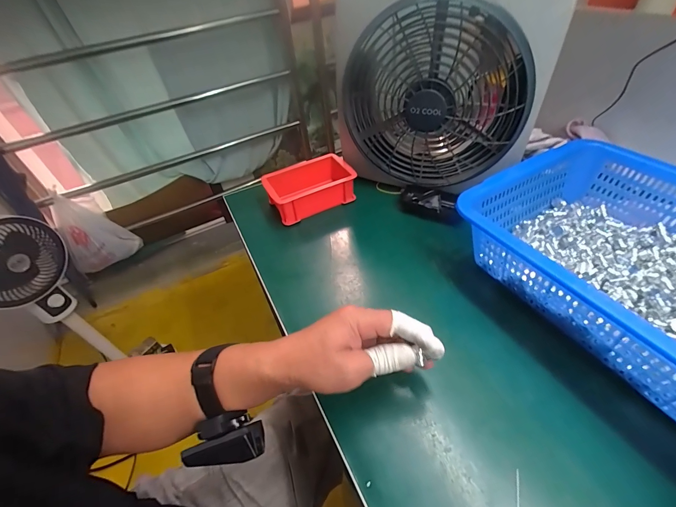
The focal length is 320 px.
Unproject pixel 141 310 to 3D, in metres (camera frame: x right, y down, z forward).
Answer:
(-0.986, 0.287, 1.597)

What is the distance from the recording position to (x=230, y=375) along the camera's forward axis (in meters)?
0.288

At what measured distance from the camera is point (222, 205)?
1592 mm

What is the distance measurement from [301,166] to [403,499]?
496 millimetres

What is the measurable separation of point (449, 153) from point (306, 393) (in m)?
0.457

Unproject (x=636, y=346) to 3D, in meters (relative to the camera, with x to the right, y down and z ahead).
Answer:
(0.263, 0.082, 0.280)

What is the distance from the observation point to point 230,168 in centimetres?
146.4

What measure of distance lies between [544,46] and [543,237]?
0.780ft

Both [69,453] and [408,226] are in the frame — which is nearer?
[69,453]

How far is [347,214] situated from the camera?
57.6 centimetres

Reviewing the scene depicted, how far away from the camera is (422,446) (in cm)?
30.0

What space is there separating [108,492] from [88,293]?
5.026 feet

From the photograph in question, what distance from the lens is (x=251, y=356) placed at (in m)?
0.291

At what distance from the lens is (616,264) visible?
14.53 inches

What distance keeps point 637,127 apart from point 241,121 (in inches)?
51.83

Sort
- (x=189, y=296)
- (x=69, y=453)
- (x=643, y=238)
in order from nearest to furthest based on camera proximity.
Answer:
(x=69, y=453), (x=643, y=238), (x=189, y=296)

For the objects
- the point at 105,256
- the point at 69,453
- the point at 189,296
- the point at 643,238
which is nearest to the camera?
the point at 69,453

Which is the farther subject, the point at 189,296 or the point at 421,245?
the point at 189,296

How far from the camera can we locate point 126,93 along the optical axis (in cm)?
109.9

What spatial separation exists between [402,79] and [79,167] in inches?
56.66

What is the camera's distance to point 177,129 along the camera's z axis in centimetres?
130.8

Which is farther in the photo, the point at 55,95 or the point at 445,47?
the point at 55,95

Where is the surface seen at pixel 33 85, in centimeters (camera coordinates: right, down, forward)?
(-106.0, -58.5, 110.8)
